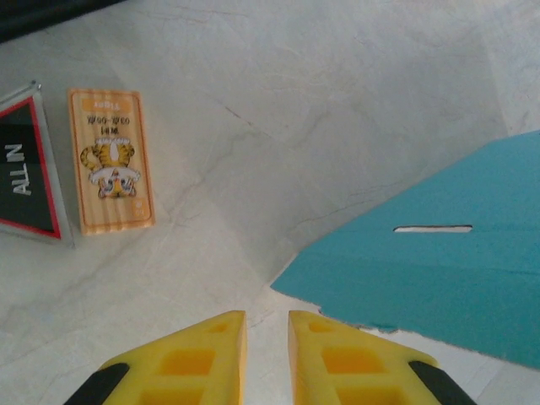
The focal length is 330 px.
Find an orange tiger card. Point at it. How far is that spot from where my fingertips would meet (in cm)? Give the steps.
Where the fingertips would meet: at (268, 329), depth ≈ 9.3 cm
Orange tiger card: at (107, 124), depth ≈ 13.8 cm
Forward = object depth - fingertip depth = 13.8 - 9.3 = 4.5 cm
Right of the fingertips ≈ -6.7 cm
Down from the fingertips ≈ -6.8 cm
Distance = √(forward² + right² + down²) = √(4.5² + (-6.7)² + (-6.8)²) = 10.6 cm
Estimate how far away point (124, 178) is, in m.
0.139
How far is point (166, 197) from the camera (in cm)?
16.1
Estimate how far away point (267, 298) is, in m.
0.181
